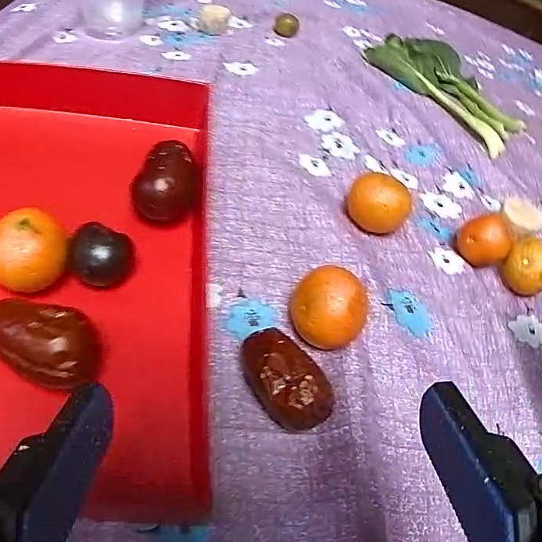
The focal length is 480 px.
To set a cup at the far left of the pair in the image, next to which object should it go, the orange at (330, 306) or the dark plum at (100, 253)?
The dark plum

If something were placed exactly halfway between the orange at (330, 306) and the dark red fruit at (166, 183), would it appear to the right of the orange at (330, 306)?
No

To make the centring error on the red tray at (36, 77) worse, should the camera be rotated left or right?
Right

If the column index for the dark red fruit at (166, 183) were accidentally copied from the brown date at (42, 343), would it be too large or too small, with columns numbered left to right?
Too small

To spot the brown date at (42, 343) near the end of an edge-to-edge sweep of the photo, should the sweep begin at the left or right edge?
Right

